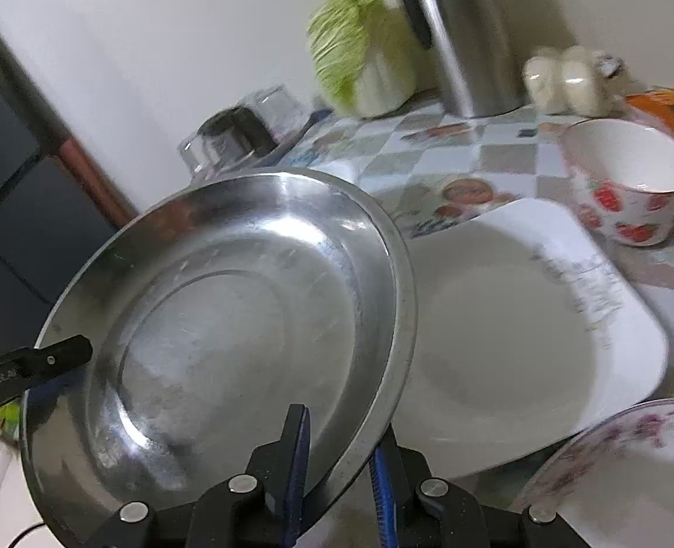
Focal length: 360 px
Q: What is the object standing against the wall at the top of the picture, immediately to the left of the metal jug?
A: It is a head of leafy cabbage.
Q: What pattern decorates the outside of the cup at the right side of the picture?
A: Red strawberries
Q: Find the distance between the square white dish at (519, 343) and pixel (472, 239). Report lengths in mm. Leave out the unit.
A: 83
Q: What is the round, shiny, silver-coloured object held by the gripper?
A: A metal basin or bowl
